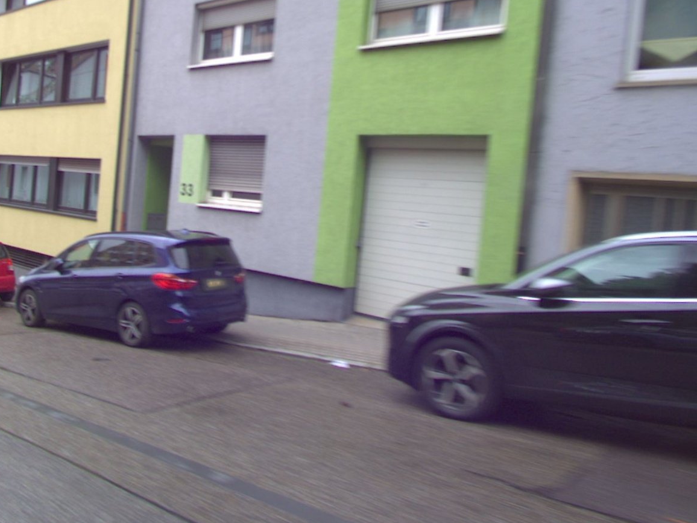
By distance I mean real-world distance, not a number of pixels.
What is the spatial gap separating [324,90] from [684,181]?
5178mm

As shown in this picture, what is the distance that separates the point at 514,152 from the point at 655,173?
1.60m

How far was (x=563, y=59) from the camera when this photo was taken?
807cm

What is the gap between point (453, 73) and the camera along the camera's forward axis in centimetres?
875

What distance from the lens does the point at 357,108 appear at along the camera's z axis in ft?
31.6

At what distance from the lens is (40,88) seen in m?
15.5

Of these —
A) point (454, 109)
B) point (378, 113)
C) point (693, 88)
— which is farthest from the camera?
point (378, 113)

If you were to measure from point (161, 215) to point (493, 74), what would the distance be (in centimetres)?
833

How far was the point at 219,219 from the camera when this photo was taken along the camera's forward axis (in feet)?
37.4

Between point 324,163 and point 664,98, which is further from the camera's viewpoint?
point 324,163

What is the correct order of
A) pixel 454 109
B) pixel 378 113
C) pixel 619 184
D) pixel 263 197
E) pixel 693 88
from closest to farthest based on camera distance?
pixel 693 88 < pixel 619 184 < pixel 454 109 < pixel 378 113 < pixel 263 197

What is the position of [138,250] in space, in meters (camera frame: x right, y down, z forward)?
(-3.00, -0.14, 8.30)

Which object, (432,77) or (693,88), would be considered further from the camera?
(432,77)

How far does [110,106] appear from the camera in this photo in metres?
13.1

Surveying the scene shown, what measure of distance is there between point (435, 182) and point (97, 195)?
9.26 meters

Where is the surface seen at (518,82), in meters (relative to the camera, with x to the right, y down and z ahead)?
(2.22, -2.31, 8.30)

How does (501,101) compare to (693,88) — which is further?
(501,101)

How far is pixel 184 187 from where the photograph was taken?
38.9ft

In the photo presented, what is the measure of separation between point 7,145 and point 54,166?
92.0 inches

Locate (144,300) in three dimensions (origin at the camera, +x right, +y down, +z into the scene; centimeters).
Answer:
(-275, 53, 787)

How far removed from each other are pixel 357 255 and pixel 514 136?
10.1 ft

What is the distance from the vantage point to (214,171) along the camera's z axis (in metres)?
11.7

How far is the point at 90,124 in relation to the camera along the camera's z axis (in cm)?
1354
